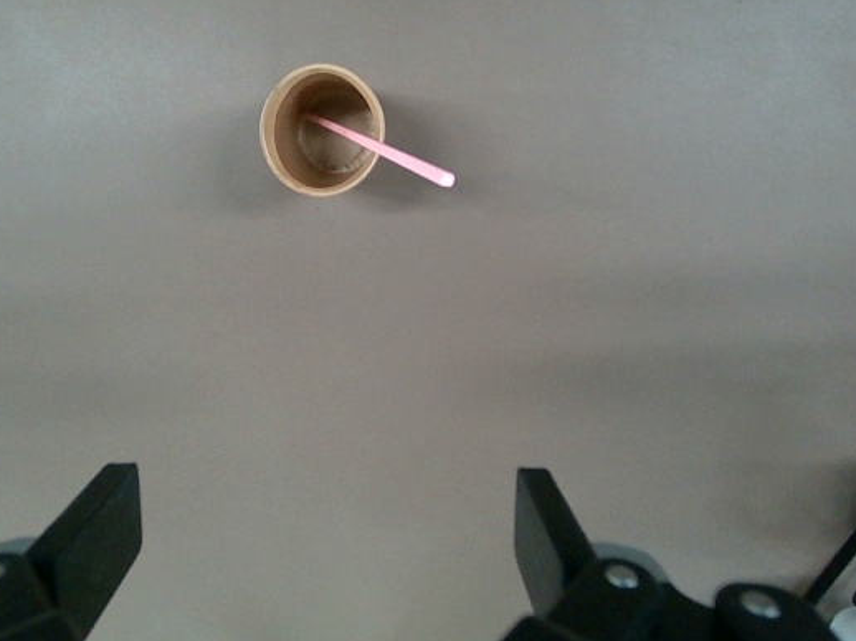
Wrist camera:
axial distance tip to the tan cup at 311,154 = 380 millimetres
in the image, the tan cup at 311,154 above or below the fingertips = above
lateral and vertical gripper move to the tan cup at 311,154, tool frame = left by 39 millimetres, then up by 94 millimetres
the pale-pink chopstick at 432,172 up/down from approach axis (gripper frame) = up by 79 millimetres
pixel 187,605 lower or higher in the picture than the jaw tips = lower
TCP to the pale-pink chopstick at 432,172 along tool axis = 211 millimetres
